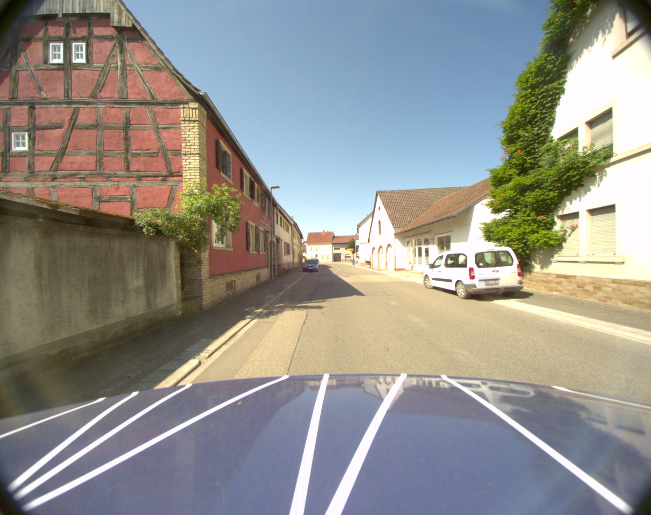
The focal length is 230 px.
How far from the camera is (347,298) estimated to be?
932cm

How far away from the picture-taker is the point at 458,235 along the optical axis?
14.9 meters

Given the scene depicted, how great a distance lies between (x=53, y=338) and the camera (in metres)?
3.11

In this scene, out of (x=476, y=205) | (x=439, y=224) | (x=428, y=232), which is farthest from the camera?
(x=428, y=232)

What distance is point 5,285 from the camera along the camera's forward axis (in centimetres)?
267

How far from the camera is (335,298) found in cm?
916

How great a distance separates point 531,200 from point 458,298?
4.50 m

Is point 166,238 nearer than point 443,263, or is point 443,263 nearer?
point 166,238

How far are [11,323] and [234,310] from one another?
187 inches

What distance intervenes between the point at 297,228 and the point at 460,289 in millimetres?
32416

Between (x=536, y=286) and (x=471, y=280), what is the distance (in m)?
3.63

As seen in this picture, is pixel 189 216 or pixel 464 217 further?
pixel 464 217

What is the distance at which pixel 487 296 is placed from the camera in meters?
7.38

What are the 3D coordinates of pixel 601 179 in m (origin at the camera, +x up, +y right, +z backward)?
(2.29, 7.81, -6.50)

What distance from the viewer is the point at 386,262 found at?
1085 inches

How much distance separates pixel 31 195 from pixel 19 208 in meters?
4.16

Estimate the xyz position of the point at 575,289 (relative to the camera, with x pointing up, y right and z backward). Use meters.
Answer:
(-0.92, 7.89, -7.27)

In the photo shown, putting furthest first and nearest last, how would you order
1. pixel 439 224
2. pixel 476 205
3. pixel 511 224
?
pixel 439 224, pixel 476 205, pixel 511 224

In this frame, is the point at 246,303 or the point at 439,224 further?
the point at 439,224

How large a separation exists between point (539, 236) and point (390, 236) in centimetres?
1738

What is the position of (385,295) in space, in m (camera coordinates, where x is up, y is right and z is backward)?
(-1.52, 2.53, -9.79)

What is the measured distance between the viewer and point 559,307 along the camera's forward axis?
667 cm

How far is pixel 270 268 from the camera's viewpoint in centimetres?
1604
